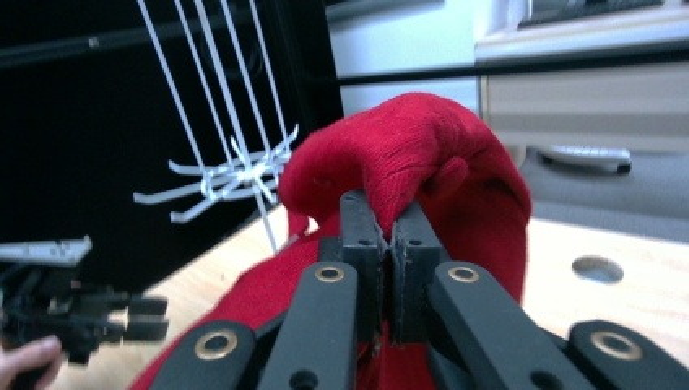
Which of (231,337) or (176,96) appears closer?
(231,337)

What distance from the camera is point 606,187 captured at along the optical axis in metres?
1.544

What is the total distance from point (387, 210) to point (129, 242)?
137.8 cm

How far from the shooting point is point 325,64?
1684mm

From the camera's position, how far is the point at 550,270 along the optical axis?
425mm

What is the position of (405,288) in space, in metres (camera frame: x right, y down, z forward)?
(0.014, 0.022, 0.082)

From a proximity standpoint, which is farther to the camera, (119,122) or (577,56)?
(119,122)

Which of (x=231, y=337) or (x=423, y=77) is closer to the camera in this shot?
(x=231, y=337)

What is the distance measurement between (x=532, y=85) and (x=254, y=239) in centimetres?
118.8

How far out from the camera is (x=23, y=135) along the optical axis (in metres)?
0.989

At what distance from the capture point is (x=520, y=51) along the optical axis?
50.79 inches

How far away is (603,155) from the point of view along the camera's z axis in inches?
63.78

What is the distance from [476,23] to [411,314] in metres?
1.535

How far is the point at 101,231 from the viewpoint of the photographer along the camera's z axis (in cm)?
116.6

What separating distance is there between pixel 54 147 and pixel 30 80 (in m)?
0.188

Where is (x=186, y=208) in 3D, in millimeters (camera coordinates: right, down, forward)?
(-609, 55, 1360)

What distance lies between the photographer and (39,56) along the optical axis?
3.224 ft
